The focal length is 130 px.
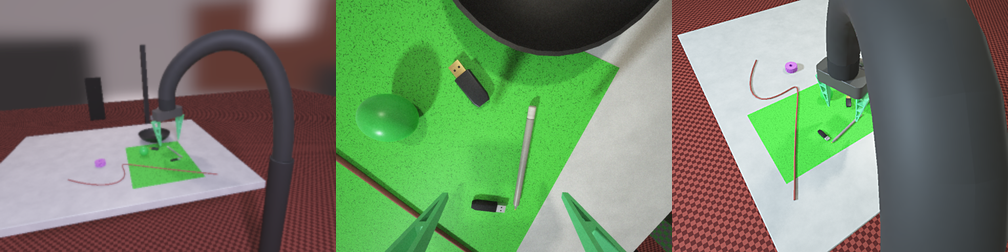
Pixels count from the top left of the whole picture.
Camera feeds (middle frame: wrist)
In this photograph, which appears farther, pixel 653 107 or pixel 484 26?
pixel 653 107

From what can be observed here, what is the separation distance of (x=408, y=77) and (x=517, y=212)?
210 mm

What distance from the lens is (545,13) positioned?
11.6cm

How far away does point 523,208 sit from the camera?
7.28 inches

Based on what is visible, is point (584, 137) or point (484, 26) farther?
point (584, 137)

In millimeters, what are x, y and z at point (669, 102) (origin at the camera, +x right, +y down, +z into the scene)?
(185, -26, 149)

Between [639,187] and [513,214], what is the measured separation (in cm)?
17.7

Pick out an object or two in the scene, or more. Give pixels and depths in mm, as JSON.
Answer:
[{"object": "USB stick", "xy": [488, 206], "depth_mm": 172}, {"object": "plug", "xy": [468, 84], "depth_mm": 126}, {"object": "pen", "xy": [524, 153], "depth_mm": 151}, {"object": "ball", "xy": [387, 117], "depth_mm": 103}]

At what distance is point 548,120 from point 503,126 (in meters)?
0.05

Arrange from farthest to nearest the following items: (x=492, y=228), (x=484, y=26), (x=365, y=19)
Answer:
(x=492, y=228), (x=365, y=19), (x=484, y=26)

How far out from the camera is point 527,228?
0.646 ft

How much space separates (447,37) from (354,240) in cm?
30.2

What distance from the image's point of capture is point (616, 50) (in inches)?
5.15

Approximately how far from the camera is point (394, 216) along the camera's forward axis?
18.1 cm

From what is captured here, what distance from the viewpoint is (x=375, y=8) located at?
0.374 feet

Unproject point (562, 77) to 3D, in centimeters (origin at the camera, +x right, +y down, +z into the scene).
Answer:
(6.0, -4.9, 13.6)

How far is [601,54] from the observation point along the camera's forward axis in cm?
13.1

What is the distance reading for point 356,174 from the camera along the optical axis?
6.08 inches
